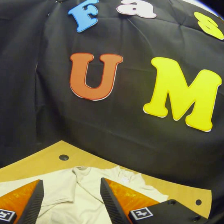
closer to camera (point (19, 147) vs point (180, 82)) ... point (180, 82)
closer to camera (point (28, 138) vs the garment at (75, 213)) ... garment at (75, 213)
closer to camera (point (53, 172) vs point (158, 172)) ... point (53, 172)
